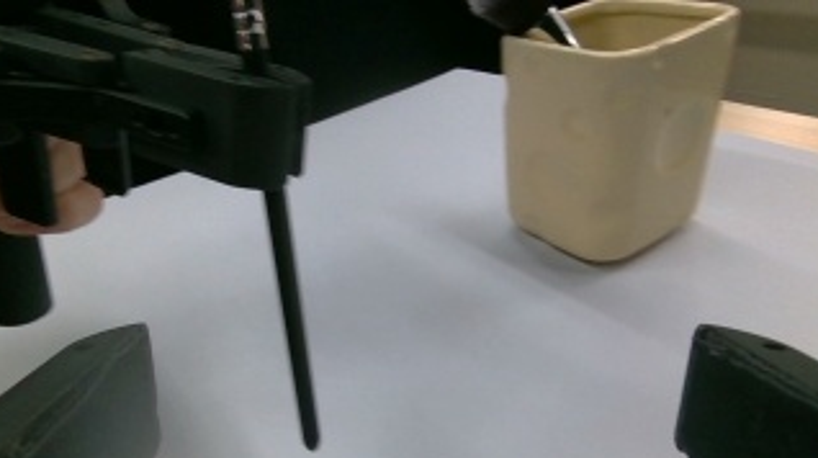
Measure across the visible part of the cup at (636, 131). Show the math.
Real span ≈ 9.6 cm
Endpoints: (508, 131), (713, 131)
Span in the image = 713 - 508 = 205 px
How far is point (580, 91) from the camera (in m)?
0.24
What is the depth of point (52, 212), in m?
0.15
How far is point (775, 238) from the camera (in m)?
0.28
